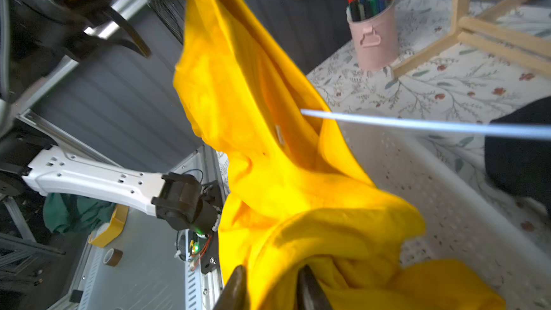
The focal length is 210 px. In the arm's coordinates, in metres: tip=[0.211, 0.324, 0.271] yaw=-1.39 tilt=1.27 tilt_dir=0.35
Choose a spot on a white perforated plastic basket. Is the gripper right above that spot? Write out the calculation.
White perforated plastic basket: pixel (470, 234)
Spot straight below the gripper: (275, 277)
Offset right in the picture ≈ 0.125 m
Offset up in the picture ≈ 0.067 m
Picture right, in the arm's axes = (cos(yaw), sin(yaw)) = (cos(-1.39), sin(-1.39)) = (0.180, -0.984)
Picture up, in the arm's axes = (-sin(yaw), cos(yaw)) = (0.984, 0.180)
Move = offset right * picture right + offset up * picture up = 0.125 * (0.180, -0.984) + 0.067 * (0.984, 0.180) = (0.088, -0.111) m
New position = tip + move = (0.211, 0.324) + (0.088, -0.111) = (0.299, 0.213) m
Length of the move = sqrt(0.088^2 + (-0.111)^2) = 0.142 m
Lined up (within 0.02 m)? 0.142 >= 0.02, so no
